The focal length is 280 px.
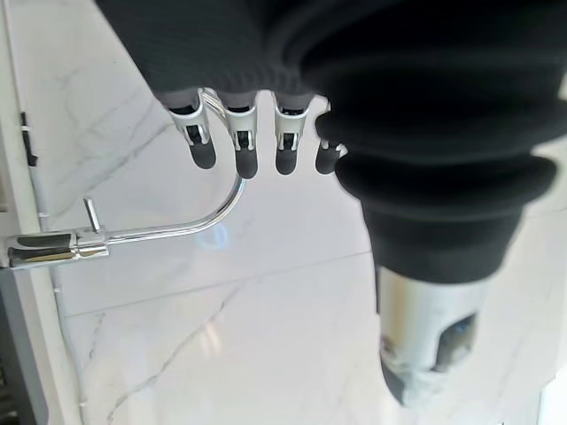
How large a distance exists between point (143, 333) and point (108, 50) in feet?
1.580

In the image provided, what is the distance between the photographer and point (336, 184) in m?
0.648

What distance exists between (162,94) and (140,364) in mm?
551

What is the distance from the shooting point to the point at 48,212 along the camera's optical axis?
42.2 centimetres

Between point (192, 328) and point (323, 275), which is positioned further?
point (323, 275)

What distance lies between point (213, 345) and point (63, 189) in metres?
0.384

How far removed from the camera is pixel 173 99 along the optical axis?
10.3cm

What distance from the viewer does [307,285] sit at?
64.2 centimetres

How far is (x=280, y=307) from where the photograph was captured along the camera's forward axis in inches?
24.23

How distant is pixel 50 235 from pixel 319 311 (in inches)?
20.84

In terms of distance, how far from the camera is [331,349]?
2.266 feet

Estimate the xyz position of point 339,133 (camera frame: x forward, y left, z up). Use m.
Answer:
(0.062, -0.012, 0.021)

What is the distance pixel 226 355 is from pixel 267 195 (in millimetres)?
346

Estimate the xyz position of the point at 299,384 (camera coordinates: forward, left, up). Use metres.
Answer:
(0.658, -0.031, -0.379)

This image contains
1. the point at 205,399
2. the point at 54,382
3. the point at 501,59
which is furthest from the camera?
the point at 205,399

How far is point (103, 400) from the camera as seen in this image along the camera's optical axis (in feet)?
1.569

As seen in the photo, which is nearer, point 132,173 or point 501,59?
point 501,59

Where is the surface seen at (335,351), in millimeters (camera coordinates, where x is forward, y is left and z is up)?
(695, -123, -315)

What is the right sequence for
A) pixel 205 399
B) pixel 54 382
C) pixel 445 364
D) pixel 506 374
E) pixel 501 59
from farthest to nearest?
1. pixel 506 374
2. pixel 205 399
3. pixel 54 382
4. pixel 445 364
5. pixel 501 59

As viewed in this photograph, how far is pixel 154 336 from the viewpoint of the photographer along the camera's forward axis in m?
0.507

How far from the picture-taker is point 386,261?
0.064 m

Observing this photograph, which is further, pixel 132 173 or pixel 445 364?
pixel 132 173

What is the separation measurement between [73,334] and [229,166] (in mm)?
389
